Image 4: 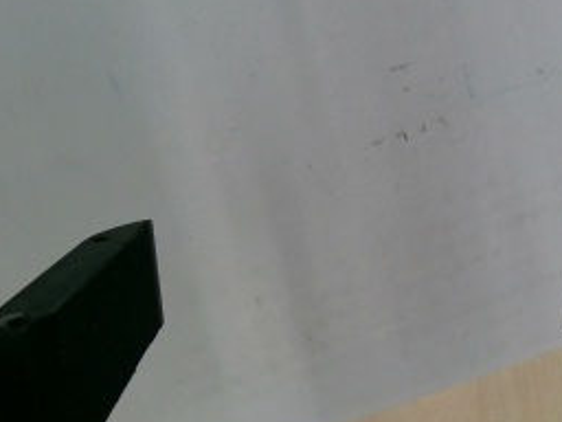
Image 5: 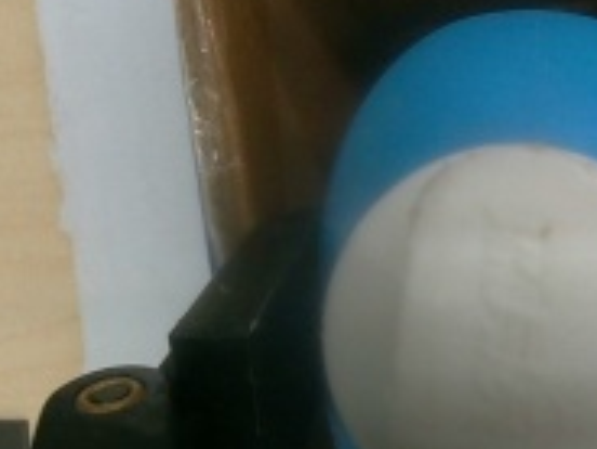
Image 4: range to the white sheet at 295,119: 0.19 meters
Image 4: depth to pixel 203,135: 0.19 meters
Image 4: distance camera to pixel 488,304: 0.21 meters
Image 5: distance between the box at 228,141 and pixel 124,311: 0.21 meters
